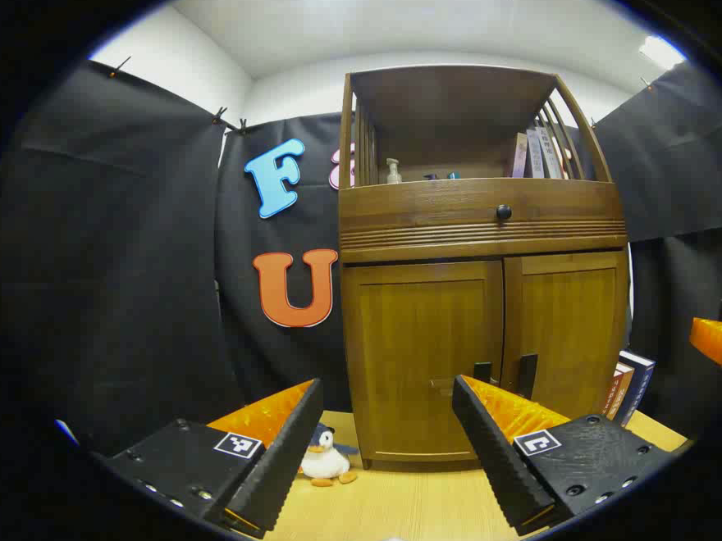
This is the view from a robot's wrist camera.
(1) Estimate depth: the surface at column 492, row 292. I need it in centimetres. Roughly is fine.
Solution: Looks like 41cm.
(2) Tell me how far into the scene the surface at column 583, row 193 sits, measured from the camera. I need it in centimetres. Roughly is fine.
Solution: The camera is 34cm from the surface at column 583, row 193.
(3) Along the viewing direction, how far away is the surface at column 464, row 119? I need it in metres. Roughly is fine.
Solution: I'd say 0.70m.
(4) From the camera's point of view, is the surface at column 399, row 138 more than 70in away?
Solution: No.
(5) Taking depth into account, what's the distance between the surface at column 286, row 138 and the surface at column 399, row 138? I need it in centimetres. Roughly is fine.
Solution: approx 52cm
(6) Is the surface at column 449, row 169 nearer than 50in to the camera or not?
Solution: Yes.
